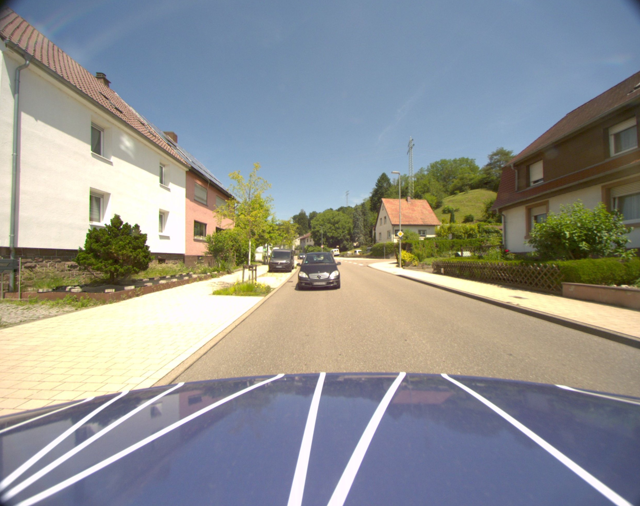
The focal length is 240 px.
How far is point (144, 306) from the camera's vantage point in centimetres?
708

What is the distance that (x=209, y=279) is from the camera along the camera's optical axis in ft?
41.3

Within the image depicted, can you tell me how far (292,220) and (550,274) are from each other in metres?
18.8

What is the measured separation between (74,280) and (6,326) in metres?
4.15

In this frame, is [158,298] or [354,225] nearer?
[158,298]

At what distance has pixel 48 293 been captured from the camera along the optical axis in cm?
695

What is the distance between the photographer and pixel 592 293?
5.68 meters

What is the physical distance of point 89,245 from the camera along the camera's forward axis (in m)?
7.87

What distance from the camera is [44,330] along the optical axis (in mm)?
4917

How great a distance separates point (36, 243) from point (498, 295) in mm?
14645

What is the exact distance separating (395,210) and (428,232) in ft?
22.4

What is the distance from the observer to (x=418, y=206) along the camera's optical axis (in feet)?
144

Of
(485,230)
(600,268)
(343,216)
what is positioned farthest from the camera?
(343,216)

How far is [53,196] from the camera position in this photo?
7908mm

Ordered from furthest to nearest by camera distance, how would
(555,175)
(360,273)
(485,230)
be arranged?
(485,230), (360,273), (555,175)

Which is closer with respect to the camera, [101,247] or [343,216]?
[101,247]

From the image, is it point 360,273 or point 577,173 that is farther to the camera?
point 360,273

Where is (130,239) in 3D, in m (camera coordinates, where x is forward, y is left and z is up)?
(8.83, 6.95, 0.48)

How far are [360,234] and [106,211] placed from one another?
60.8m

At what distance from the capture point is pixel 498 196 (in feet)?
48.6

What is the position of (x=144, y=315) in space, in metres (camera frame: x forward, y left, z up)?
(6.07, 4.46, -1.60)

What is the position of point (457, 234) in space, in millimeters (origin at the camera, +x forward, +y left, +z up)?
(37477, -22082, 2923)

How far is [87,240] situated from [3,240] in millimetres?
1655
